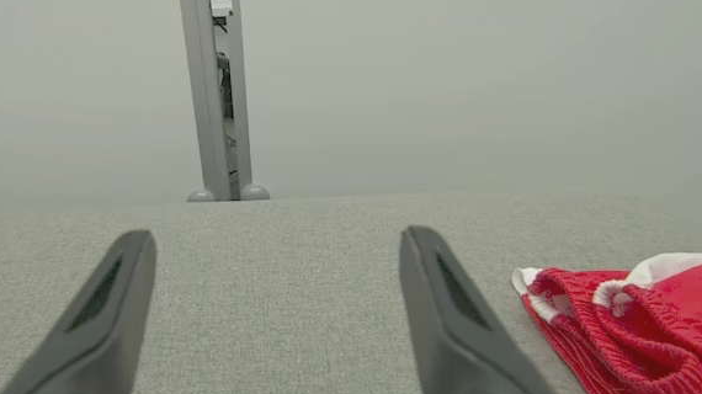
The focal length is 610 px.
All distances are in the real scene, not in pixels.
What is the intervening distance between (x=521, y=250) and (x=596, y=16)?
1.412ft

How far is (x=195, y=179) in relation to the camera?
31.64 inches

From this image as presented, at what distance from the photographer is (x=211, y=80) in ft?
2.462

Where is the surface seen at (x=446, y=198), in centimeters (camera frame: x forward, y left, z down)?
(53.4, -7.9, 0.2)

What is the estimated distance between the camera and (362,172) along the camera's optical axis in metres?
0.829

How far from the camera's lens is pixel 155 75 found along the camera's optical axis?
0.732 metres

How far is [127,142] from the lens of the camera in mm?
769

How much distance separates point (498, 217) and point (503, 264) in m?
0.077

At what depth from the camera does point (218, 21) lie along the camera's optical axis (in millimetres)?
730

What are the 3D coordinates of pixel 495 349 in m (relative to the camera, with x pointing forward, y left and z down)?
(0.081, -0.018, 0.019)

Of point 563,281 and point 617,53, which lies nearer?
point 563,281

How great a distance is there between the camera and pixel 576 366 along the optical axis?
0.332 m

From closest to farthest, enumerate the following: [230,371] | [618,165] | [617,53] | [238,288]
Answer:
[230,371] < [238,288] < [617,53] < [618,165]

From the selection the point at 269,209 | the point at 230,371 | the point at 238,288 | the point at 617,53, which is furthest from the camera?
the point at 617,53

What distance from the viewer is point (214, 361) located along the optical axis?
32.3 cm

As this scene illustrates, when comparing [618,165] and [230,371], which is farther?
[618,165]

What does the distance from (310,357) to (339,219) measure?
17.1 cm

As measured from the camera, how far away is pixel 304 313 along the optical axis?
1.192ft

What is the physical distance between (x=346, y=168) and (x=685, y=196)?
45.5cm

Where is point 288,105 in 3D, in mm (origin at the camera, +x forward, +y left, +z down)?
(777, 82, -118)

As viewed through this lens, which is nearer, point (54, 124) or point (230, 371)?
point (230, 371)

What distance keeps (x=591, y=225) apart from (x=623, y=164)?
40.1 centimetres

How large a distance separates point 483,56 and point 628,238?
357 millimetres
